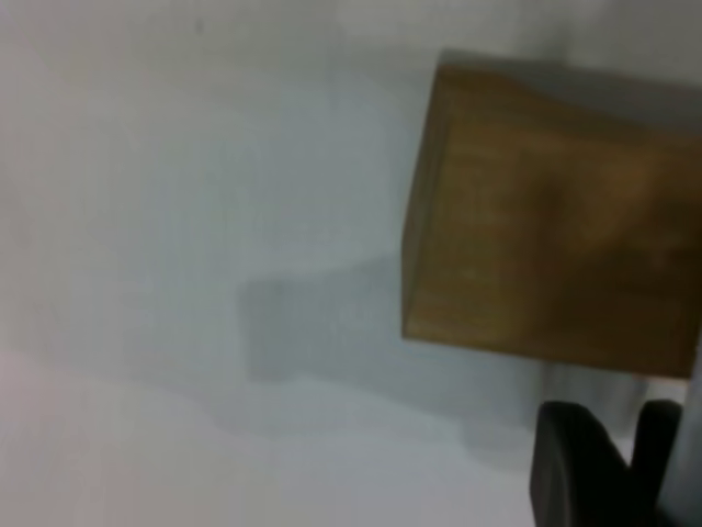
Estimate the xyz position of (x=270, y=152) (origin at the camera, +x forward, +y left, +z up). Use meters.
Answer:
(0.131, 0.015, 0.023)

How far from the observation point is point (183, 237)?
0.467ft

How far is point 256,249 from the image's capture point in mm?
142

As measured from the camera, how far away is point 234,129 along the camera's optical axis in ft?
0.424

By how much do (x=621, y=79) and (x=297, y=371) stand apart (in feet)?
0.301

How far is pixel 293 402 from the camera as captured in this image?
162mm

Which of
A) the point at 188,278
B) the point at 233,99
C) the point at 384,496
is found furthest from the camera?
the point at 384,496

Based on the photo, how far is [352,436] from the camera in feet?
0.545

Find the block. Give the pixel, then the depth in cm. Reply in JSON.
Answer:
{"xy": [547, 220], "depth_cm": 10.0}

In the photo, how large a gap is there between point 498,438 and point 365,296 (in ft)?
0.166

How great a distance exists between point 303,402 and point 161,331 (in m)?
0.038

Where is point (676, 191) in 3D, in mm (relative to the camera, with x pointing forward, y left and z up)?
(98, -48, 11)

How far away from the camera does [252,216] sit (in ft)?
0.454

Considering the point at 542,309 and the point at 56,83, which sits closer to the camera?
the point at 542,309

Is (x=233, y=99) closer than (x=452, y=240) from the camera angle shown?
No

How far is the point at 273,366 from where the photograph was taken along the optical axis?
0.157m

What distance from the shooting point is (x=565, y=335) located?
107 mm
